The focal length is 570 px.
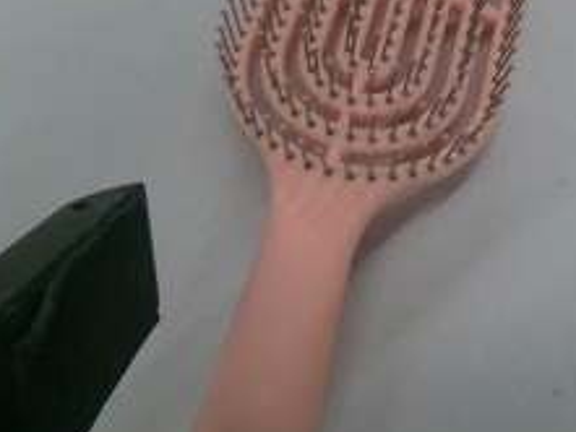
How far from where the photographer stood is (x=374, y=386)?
14.0 cm

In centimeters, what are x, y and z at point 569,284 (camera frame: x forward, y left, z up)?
(13.9, -7.2, -1.8)

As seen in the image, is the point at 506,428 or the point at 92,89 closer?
the point at 506,428

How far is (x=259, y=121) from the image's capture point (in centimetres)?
14.0

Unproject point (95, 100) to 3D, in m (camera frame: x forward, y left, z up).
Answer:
(0.163, 0.053, 0.032)

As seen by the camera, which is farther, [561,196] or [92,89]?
[92,89]

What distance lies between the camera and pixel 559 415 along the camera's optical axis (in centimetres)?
13.3

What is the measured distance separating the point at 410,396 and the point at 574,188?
0.228 ft

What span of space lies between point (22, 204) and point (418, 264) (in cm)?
10.6

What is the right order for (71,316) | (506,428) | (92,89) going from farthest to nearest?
(92,89)
(506,428)
(71,316)

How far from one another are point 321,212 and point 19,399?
0.078 m

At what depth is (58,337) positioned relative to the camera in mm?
72

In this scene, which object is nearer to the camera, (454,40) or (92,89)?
(454,40)

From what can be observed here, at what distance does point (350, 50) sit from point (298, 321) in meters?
0.068

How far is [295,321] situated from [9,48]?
11.6 cm

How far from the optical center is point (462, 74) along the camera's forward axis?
14.1cm

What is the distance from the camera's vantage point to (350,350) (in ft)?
0.467

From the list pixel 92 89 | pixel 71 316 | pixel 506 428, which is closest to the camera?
pixel 71 316

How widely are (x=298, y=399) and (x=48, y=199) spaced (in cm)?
8.7

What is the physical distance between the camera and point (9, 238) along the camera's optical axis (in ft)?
0.516

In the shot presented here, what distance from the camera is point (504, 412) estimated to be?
0.135 metres

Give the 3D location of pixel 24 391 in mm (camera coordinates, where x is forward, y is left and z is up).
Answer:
(66, 29, -19)

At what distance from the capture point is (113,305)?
0.275ft
